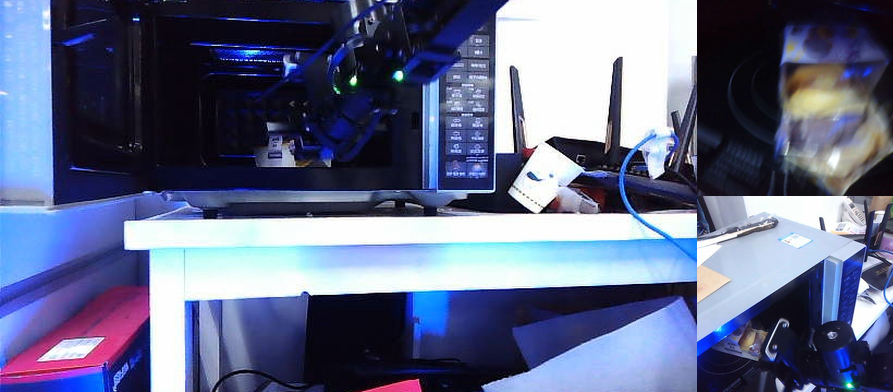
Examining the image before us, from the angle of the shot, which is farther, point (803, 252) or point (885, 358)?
point (803, 252)

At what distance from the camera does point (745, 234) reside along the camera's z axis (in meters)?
0.462

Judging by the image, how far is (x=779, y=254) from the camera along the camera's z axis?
390 mm

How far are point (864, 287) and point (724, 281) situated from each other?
443mm

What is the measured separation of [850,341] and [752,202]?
0.563 m

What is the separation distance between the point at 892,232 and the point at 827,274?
0.560 m

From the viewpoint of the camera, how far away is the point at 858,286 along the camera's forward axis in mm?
467

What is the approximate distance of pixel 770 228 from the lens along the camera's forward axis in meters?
0.485

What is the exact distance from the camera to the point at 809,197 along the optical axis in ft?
2.807

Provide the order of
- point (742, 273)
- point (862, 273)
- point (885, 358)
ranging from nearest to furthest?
point (885, 358) → point (742, 273) → point (862, 273)

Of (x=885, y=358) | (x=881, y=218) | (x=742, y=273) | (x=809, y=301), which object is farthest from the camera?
(x=881, y=218)

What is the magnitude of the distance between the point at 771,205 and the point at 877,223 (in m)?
0.430

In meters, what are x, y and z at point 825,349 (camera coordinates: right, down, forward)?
(0.042, 0.076, 0.286)

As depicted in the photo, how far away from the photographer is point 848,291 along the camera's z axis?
0.442 m

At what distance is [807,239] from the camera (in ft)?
1.411

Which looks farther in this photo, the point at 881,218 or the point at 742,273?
the point at 881,218

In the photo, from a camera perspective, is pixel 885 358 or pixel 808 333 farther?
pixel 808 333

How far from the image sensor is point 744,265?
367 mm

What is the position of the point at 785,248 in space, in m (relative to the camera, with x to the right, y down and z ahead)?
(-0.019, -0.091, 0.408)

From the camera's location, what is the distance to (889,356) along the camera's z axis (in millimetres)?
294

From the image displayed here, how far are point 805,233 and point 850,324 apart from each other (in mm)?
270

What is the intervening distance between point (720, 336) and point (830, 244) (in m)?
0.269

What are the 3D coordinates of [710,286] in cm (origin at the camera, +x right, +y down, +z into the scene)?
(-13.7, -1.3, 32.4)
